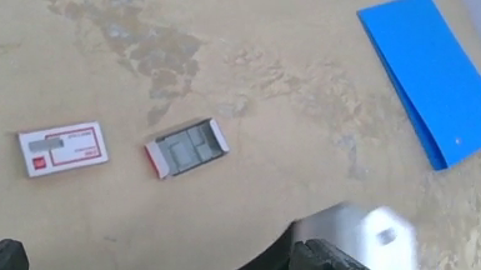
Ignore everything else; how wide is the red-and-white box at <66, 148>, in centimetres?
3.6cm
